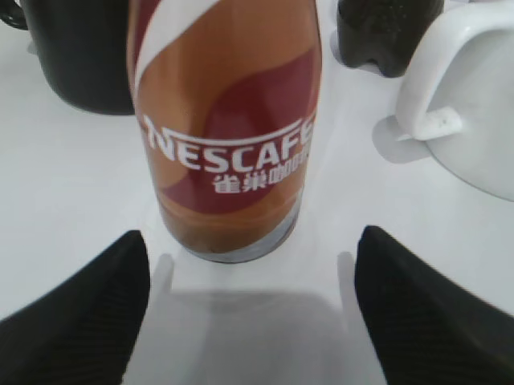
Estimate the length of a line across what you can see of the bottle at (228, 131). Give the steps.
True span ≈ 4.8 cm
Edge pixels: (142, 131), (312, 131)
Apparent span = 312 - 142 = 170 px
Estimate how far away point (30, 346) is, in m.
0.065
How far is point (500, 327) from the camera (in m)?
0.070
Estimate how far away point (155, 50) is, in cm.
9.1
